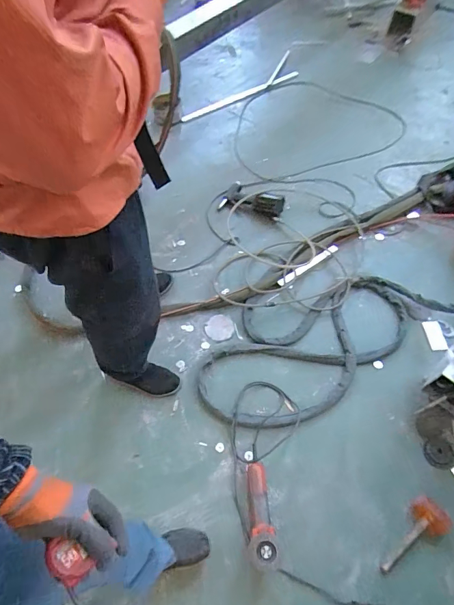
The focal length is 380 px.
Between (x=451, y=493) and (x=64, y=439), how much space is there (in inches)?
47.25

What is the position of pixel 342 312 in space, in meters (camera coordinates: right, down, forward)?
(0.439, 0.041, 1.466)

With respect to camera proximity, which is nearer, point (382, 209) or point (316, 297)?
point (316, 297)

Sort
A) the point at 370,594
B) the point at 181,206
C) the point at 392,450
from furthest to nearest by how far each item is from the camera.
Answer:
the point at 181,206, the point at 392,450, the point at 370,594

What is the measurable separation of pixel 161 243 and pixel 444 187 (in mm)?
1307

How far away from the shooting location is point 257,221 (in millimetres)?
1686

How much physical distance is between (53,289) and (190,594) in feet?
3.692

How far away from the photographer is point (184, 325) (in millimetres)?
1427

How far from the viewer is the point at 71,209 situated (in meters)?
0.536

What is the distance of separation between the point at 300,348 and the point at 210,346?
32.6cm

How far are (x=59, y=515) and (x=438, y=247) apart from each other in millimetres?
1862

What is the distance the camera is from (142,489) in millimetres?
1126

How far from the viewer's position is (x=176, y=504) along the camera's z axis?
1.108 meters

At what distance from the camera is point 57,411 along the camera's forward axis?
1258 mm

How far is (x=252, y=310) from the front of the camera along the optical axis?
144.4 cm

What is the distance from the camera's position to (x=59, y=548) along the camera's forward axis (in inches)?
16.97

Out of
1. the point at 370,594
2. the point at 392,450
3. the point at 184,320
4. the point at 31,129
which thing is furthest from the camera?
the point at 184,320

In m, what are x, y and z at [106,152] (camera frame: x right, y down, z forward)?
(-0.113, -0.139, 0.367)

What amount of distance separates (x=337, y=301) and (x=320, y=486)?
675 millimetres

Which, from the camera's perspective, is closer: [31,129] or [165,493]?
[31,129]

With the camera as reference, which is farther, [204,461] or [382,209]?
[382,209]

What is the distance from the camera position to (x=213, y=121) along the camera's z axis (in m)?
2.037

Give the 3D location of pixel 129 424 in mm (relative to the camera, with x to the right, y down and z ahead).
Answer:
(-327, 411, 1252)
